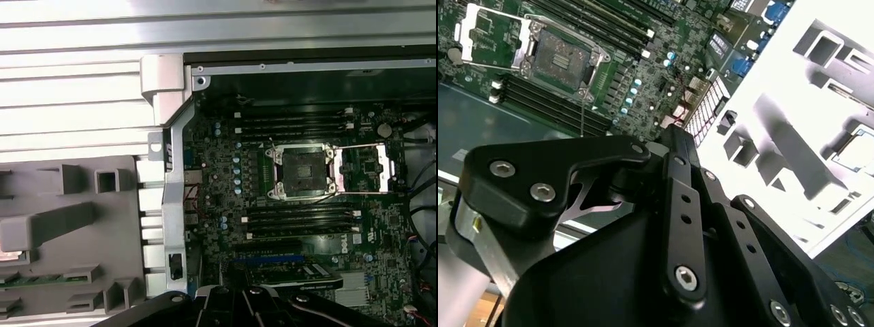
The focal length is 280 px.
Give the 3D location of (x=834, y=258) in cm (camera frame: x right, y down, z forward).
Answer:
(109.2, 57.7, 170.3)

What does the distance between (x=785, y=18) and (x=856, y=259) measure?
2041mm

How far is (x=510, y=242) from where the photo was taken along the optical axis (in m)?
0.071

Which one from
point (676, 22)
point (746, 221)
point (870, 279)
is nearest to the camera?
point (746, 221)

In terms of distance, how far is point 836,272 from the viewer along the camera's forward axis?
1.776 metres

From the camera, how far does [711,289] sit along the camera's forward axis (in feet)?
0.248

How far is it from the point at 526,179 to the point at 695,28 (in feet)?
0.943

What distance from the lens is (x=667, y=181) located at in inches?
3.97

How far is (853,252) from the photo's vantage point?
65.77 inches

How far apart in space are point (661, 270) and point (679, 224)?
0.062 feet

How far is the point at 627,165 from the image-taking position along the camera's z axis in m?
0.110

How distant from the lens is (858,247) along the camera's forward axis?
164.7 centimetres

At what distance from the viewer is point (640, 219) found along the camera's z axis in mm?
88

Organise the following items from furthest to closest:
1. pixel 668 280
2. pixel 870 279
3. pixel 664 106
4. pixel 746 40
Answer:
pixel 870 279
pixel 664 106
pixel 746 40
pixel 668 280

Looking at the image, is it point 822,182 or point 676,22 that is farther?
point 676,22

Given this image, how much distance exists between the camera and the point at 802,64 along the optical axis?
0.335 metres

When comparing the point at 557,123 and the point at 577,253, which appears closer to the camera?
the point at 577,253

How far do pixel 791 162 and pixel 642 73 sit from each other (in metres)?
0.207

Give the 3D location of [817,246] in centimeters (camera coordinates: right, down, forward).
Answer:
(29.6, 15.2, 51.0)

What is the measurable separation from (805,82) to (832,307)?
331 millimetres

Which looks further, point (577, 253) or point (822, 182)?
point (822, 182)

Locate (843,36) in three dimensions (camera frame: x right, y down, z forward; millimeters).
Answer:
(211, -143, 310)

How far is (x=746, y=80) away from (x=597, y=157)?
0.130 metres
